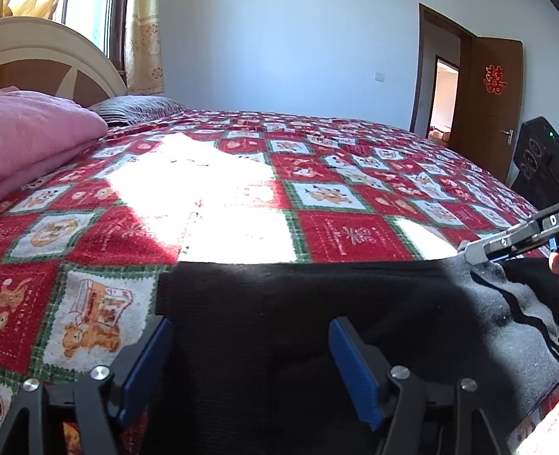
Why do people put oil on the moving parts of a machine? Oil reduces friction, so the parts move smoothly and wear out more slowly.
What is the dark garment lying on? A patterned bed cover
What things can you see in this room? There is a bed with a patterned cover, a dark garment, pink and striped bedding, a headboard, a curtain, an open door with a red decoration, and parts of robot grippers.
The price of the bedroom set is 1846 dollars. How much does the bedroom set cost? 1846 dollars
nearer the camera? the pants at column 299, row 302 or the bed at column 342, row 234 the pants
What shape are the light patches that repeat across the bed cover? Square
